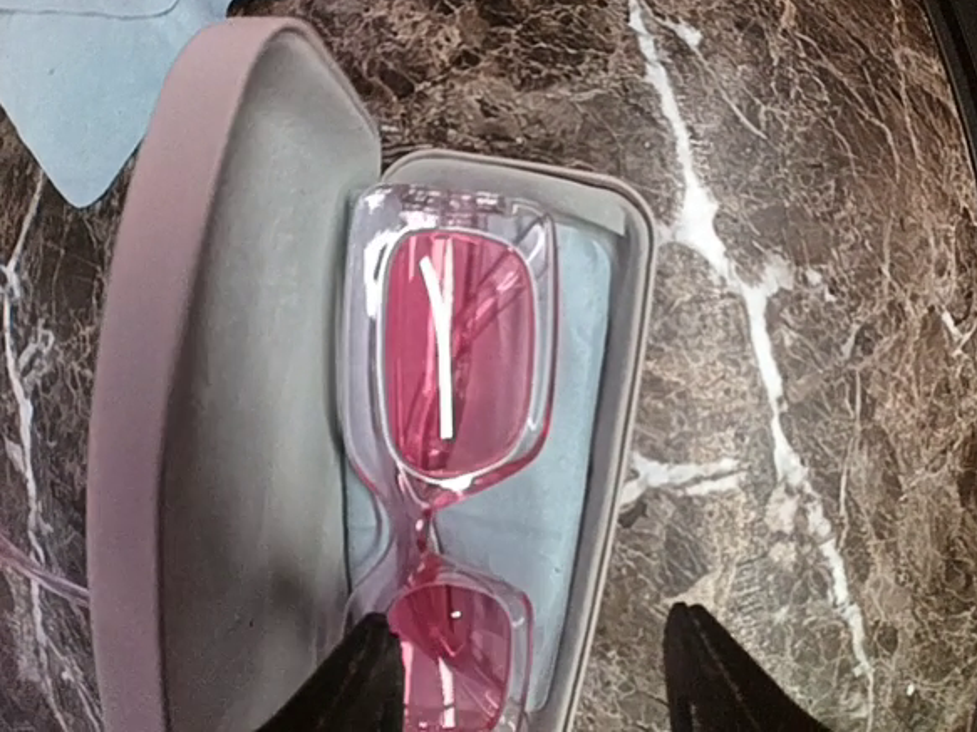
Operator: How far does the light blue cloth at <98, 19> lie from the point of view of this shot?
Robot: 5.5 inches
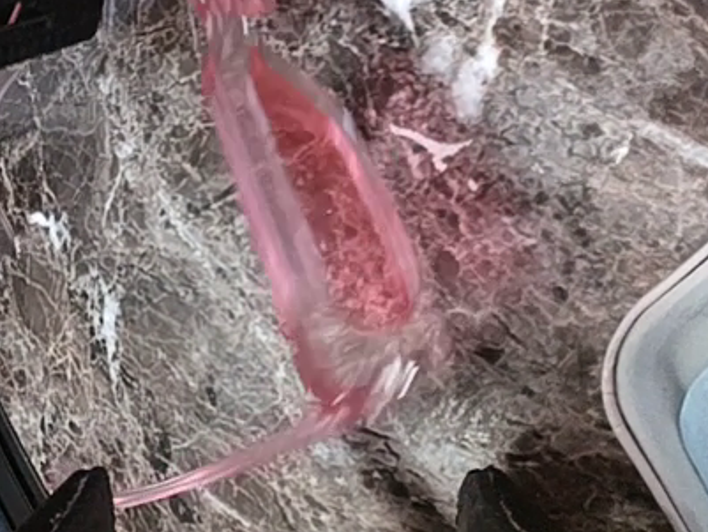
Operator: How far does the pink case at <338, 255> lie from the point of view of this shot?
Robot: 5.0 inches
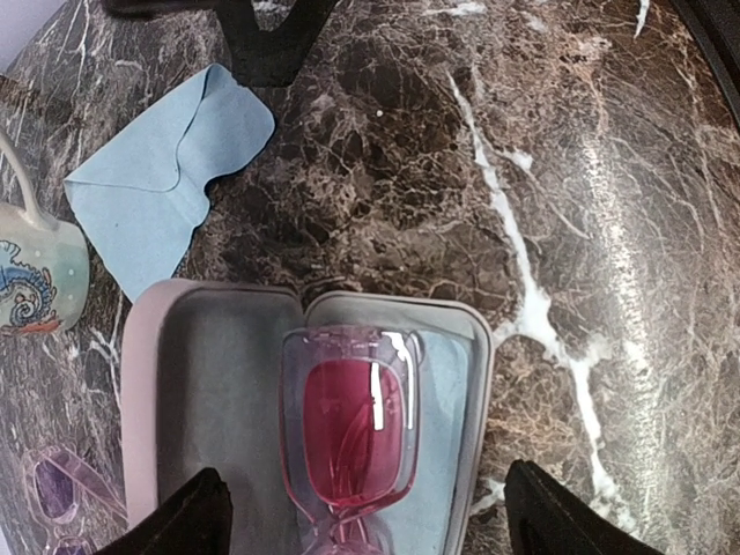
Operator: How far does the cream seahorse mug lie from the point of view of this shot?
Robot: 6.9 inches
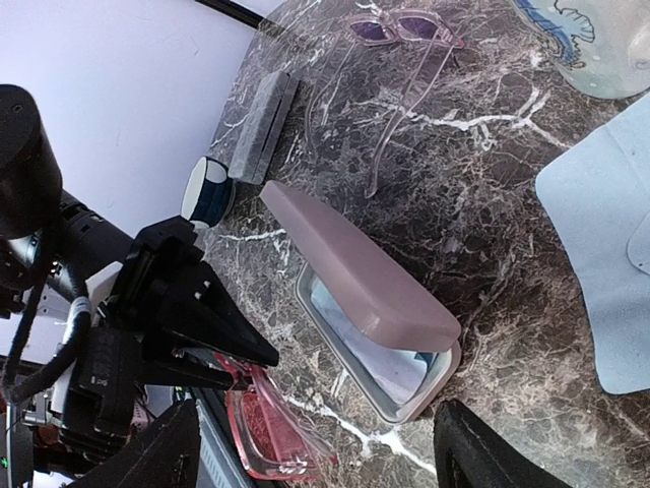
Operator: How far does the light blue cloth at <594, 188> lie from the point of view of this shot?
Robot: 5.4 inches
